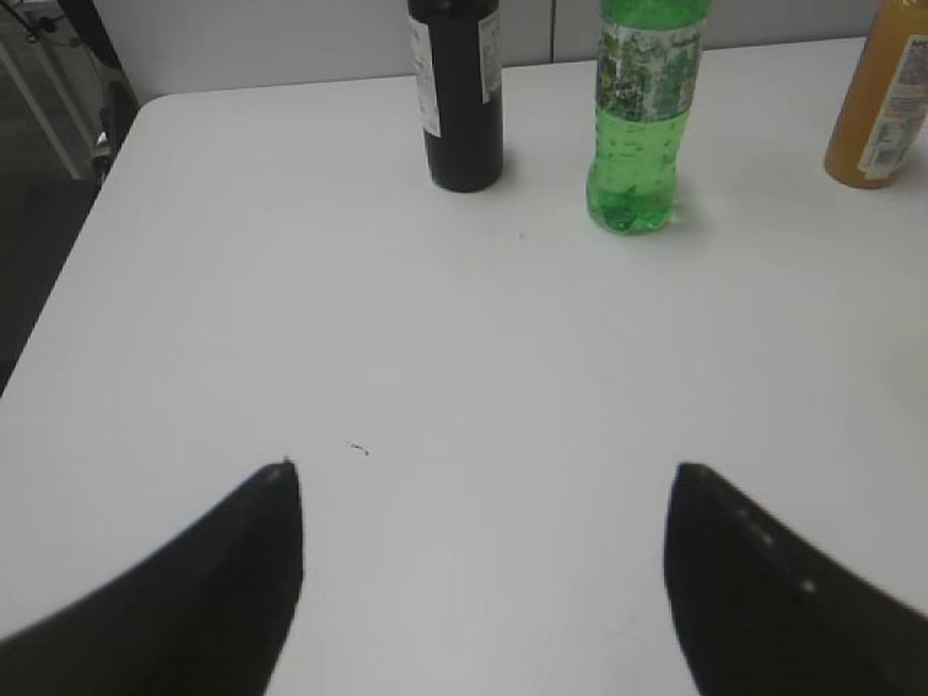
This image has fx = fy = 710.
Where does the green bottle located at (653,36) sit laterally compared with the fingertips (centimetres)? I'd say 9.3 centimetres to the right.
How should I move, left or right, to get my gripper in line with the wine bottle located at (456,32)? The wine bottle located at (456,32)? left.
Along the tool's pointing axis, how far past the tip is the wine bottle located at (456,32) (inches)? Approximately 14.5 inches.
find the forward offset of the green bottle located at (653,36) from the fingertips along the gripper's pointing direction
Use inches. Approximately 12.1 inches.
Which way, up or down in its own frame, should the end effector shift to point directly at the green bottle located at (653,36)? The gripper should go up.
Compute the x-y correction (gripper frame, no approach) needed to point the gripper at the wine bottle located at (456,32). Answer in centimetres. Move the gripper 1.2 centimetres to the left and 8.8 centimetres up.
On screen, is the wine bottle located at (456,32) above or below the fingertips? The wine bottle located at (456,32) appears above the fingertips in the 2D image.
